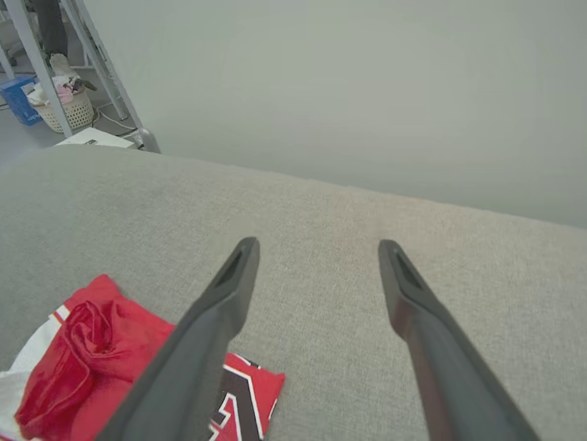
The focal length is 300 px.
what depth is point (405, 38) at Roughly 42.3 centimeters.
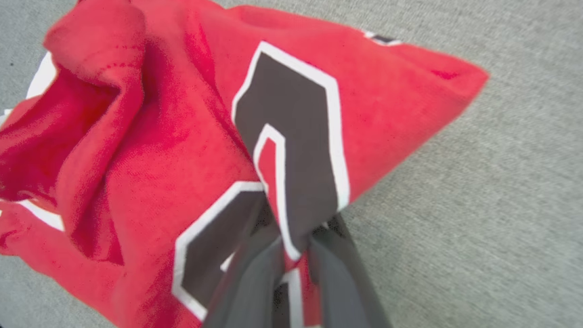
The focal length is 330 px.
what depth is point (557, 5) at Roughly 13.6 centimeters.
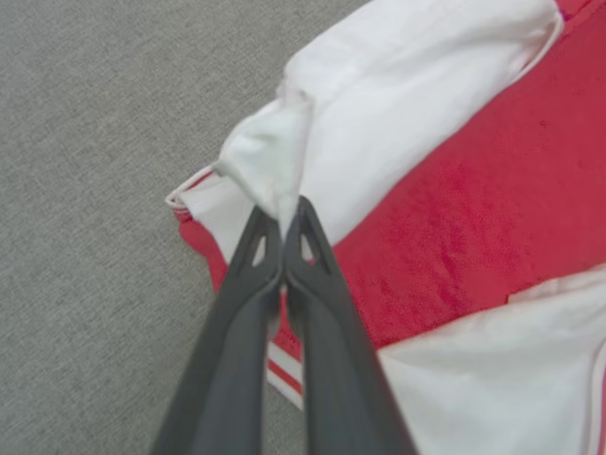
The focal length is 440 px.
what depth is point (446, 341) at Roughly 16.7 centimeters.
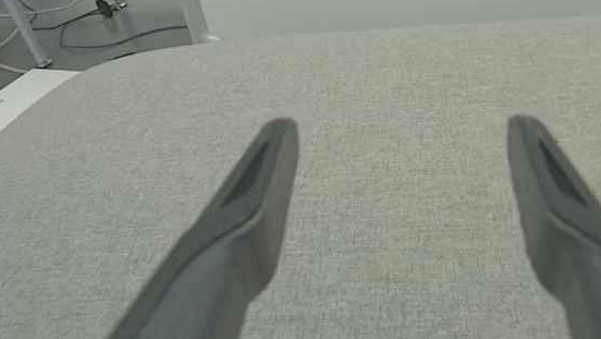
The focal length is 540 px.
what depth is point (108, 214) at Roughly 32.0 centimeters.
